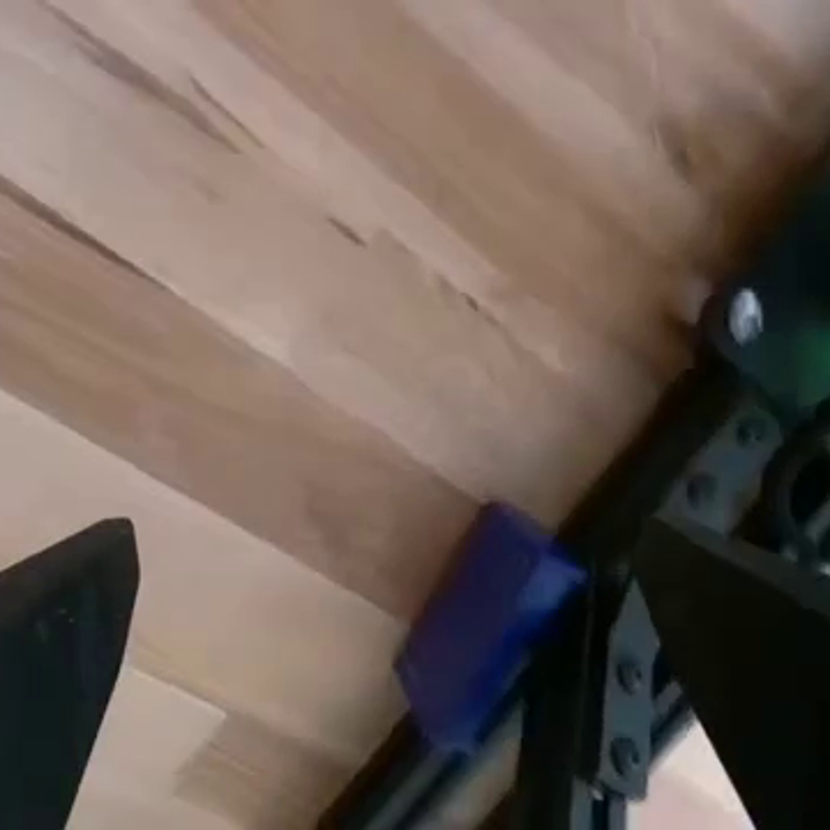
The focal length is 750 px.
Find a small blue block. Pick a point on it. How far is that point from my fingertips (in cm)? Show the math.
Where the fingertips would meet: at (405, 543), depth ≈ 10.9 cm
Small blue block: at (515, 577), depth ≈ 20.0 cm
Ahead = object depth − fingertip depth = 20.0 − 10.9 = 9.1 cm
Right of the fingertips ≈ 3.8 cm
Down from the fingertips ≈ 2.5 cm
Distance = √(ahead² + right² + down²) = √(9.1² + 3.8² + 2.5²) = 10.2 cm
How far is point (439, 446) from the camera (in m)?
0.211
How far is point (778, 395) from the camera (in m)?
0.195
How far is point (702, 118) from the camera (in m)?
0.196
